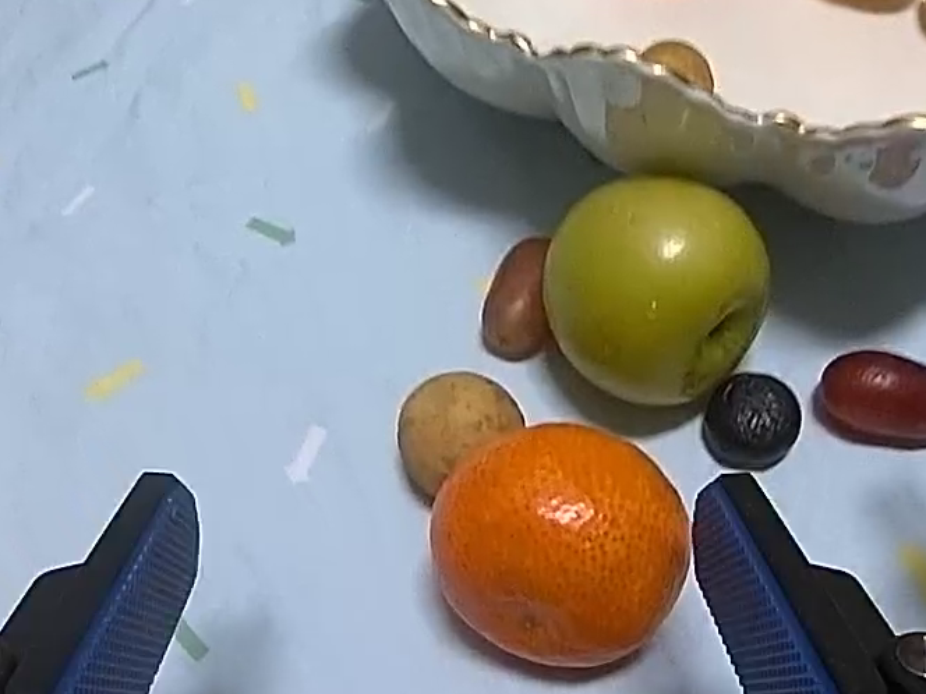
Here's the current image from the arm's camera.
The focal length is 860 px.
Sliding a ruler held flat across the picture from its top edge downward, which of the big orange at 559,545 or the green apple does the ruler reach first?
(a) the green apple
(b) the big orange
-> (a) the green apple
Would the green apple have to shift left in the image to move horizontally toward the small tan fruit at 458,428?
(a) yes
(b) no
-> (a) yes
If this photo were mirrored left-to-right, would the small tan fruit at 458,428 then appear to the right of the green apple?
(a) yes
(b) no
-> (a) yes
